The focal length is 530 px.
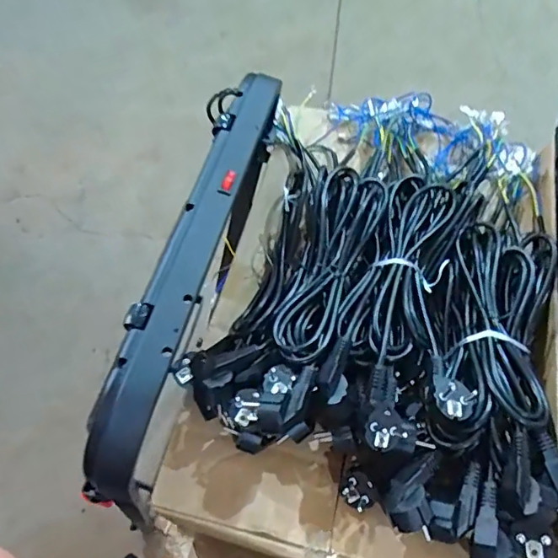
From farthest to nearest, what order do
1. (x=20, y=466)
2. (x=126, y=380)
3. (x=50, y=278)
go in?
1. (x=50, y=278)
2. (x=20, y=466)
3. (x=126, y=380)

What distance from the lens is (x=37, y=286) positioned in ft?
5.338

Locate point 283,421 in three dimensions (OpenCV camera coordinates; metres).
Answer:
(0.004, 0.118, 0.435)

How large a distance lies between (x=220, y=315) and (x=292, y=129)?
0.927 feet

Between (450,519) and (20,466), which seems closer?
(450,519)

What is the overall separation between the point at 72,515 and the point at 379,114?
1.240 metres

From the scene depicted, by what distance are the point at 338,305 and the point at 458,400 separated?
146 millimetres

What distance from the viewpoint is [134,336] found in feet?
1.420

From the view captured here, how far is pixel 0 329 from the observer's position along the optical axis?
1.579m

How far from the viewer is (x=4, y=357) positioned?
1.560 meters

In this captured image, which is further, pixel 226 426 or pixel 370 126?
pixel 370 126

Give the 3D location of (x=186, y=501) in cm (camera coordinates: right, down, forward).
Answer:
(-8.5, 20.5, 48.6)

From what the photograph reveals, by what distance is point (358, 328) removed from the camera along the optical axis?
52.3 cm

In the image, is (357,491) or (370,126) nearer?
(357,491)

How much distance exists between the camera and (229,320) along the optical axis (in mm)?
576

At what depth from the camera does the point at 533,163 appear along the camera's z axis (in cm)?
67.3

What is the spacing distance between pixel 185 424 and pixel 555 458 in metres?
0.334

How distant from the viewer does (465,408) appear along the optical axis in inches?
17.44

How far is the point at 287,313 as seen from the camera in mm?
520

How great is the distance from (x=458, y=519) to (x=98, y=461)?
301mm

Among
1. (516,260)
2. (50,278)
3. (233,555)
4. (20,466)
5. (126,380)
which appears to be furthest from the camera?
(50,278)

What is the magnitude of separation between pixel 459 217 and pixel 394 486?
0.303 meters

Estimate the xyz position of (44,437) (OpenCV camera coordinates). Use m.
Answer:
(-0.649, 0.439, 1.457)
